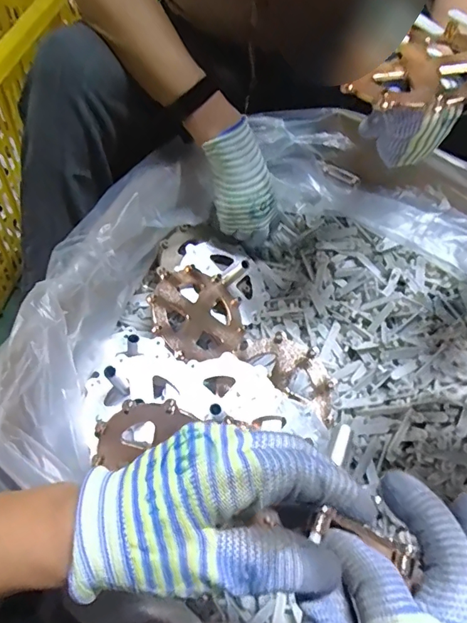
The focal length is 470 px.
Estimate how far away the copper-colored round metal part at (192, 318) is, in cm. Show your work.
Edges: (151, 312), (240, 312)
Actual span ≈ 11.7 cm
Span in the image = 240 − 151 = 89 px
Depth = focal length × actual span ÷ span in the image = 470 × 11.7 ÷ 89 = 61.8 cm
